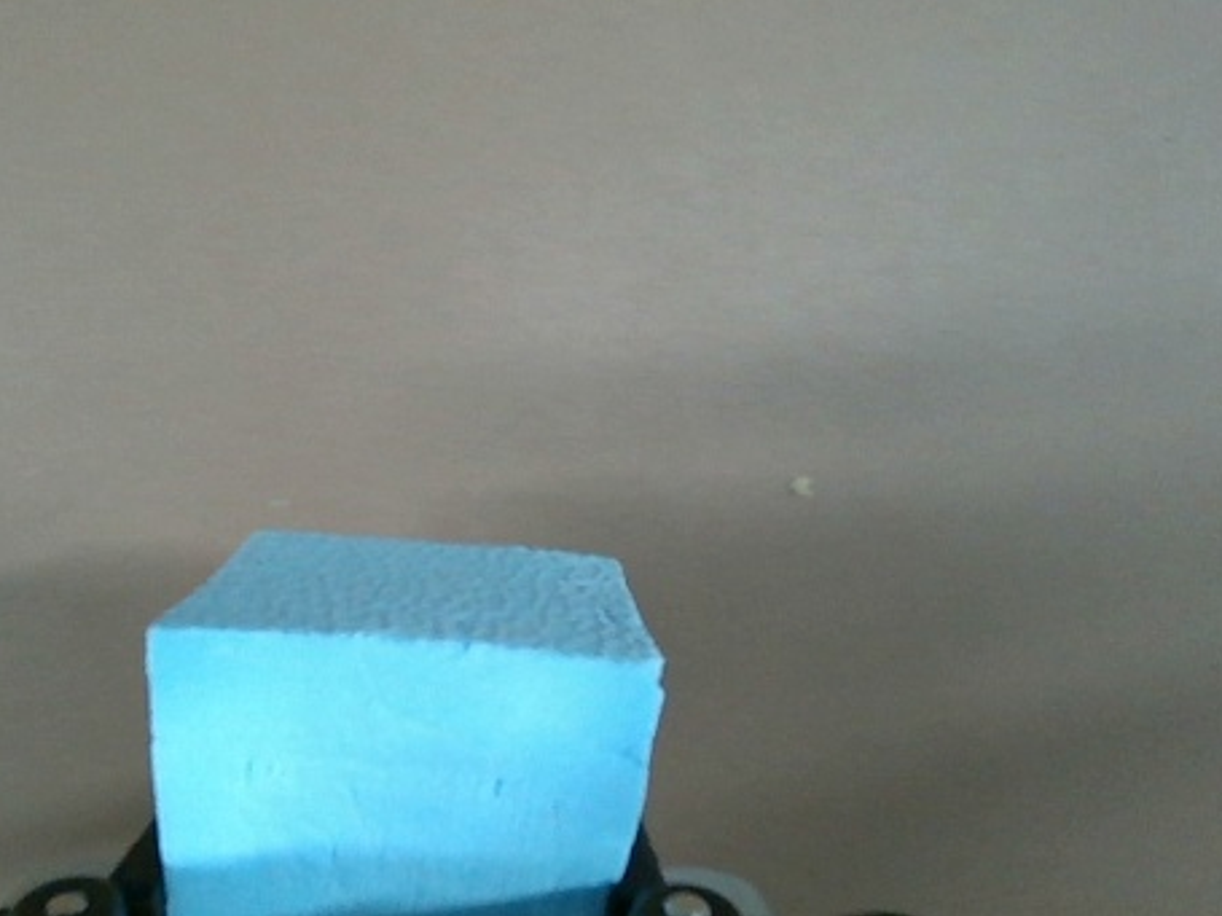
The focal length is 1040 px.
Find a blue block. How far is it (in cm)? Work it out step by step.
Location: (406, 729)
Opposite edges: (157, 812), (640, 812)
Span in the image = 640 − 157 = 483 px
True span ≈ 5.2 cm
Distance from the camera = focal length × true span / span in the image = 1040 × 5.2 / 483 = 11.2 cm
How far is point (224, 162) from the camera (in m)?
0.27
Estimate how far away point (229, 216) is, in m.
0.27
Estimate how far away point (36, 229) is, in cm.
25.7
